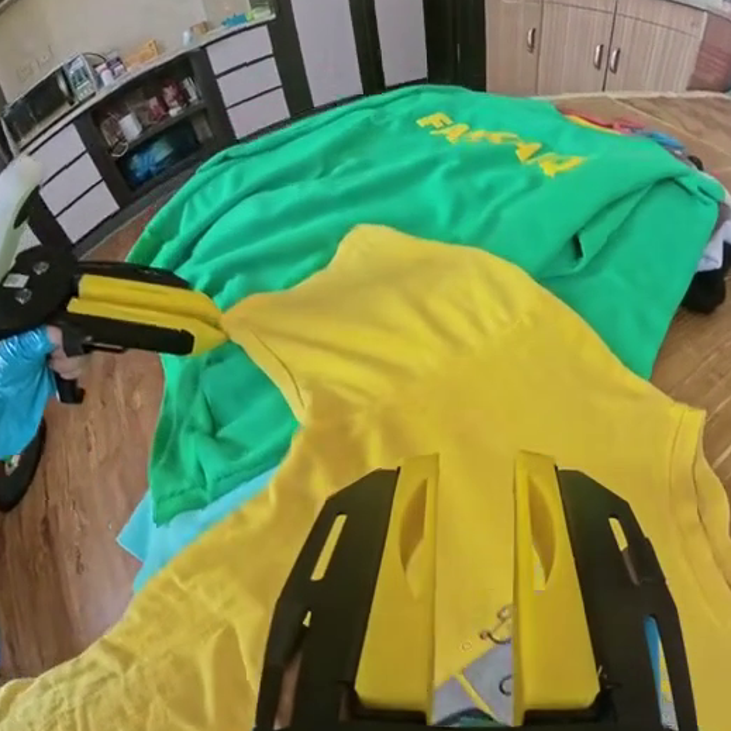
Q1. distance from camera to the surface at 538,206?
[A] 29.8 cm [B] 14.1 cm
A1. A

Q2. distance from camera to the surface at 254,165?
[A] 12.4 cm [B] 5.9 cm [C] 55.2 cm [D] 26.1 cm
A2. C

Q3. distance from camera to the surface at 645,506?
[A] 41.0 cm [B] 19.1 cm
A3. B

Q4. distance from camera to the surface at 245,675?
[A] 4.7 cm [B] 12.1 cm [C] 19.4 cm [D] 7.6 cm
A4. C

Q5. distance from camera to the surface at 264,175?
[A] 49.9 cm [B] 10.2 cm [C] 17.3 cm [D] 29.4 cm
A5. A

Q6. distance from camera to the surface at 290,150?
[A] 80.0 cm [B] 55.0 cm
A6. B

